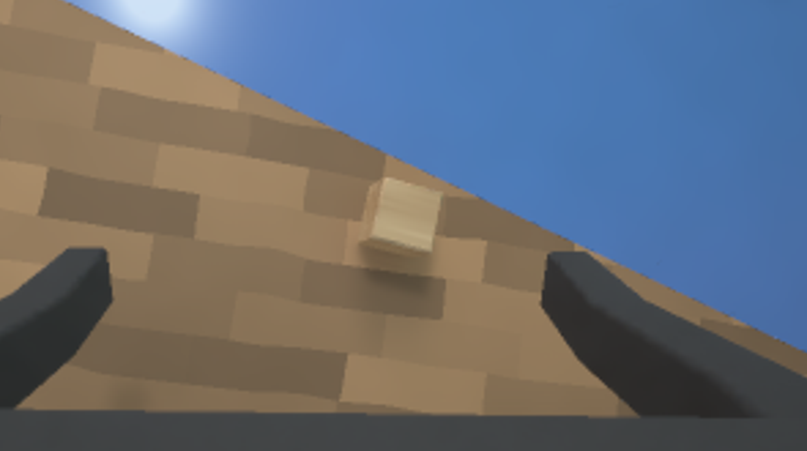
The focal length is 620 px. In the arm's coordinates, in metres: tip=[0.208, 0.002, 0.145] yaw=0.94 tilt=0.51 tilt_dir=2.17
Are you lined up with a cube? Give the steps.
Cube: pixel (400, 217)
Where the gripper would land: (292, 284)
Offset right in the image ~ 0.030 m
Offset up in the image ~ 0.020 m
Image right, in the arm's axes = (cos(yaw), sin(yaw)) = (cos(0.94), sin(0.94)) = (0.590, 0.808)
Image up, in the arm's axes = (-sin(yaw), cos(yaw)) = (-0.808, 0.590)
Move = offset right * image right + offset up * image up = 0.030 * (0.590, 0.808) + 0.020 * (-0.808, 0.590) = (0.002, 0.036) m
Target = tip + move = (0.208, 0.002) + (0.002, 0.036) = (0.210, 0.038) m
Distance to move = sqrt(0.002**2 + 0.036**2) = 0.036 m
Lined up (within 0.02 m)? 0.036 >= 0.02, so no
